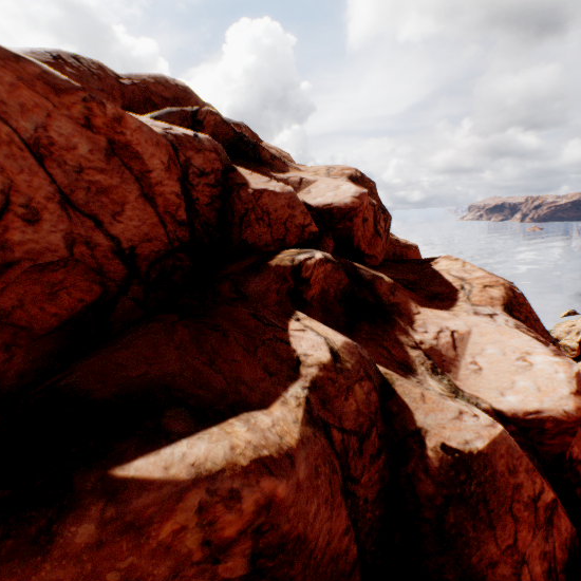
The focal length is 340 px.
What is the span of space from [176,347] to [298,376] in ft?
13.0

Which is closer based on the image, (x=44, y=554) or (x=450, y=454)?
(x=44, y=554)

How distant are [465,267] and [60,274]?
23413mm

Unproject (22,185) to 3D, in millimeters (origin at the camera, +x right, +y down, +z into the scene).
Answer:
(-8961, -3523, 11363)

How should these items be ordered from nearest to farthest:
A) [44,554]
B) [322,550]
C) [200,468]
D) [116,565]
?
[44,554] → [116,565] → [200,468] → [322,550]

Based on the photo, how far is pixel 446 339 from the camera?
56.1 ft

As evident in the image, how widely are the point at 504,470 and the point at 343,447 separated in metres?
5.85

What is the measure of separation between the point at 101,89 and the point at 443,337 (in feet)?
90.6

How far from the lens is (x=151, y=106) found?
2679cm

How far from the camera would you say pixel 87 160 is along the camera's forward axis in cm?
1392

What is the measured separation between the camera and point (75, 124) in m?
13.9

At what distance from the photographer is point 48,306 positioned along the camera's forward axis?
10.9 metres

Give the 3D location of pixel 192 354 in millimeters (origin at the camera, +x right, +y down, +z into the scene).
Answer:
(-3073, 2005, 10682)

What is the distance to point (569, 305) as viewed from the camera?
5944cm

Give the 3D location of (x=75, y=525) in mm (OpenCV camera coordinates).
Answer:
(-3107, 3395, 4950)

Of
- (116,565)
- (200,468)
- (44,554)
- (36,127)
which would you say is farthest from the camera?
(36,127)

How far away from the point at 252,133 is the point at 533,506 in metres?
41.7

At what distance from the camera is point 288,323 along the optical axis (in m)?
13.4

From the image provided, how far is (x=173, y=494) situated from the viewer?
589 cm

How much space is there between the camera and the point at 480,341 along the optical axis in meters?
17.2

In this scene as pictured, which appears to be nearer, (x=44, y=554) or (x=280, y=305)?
(x=44, y=554)

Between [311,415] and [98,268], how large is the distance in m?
10.4

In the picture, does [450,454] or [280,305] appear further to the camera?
[280,305]
